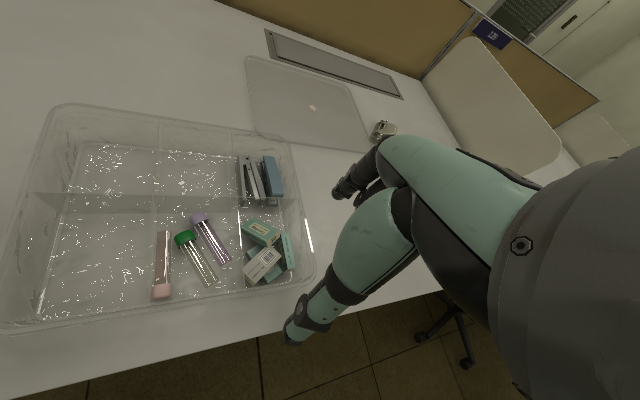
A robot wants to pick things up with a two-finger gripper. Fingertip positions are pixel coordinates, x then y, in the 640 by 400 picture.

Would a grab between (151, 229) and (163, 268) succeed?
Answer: No

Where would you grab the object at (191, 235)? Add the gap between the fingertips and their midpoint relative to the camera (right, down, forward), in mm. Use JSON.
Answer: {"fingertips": [[177, 230], [190, 253]], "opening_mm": 36, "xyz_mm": [-181, 56, 324]}

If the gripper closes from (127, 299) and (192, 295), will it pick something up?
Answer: Yes

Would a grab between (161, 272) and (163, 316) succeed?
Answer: Yes

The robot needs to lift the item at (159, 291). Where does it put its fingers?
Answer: [[141, 298], [182, 290]]

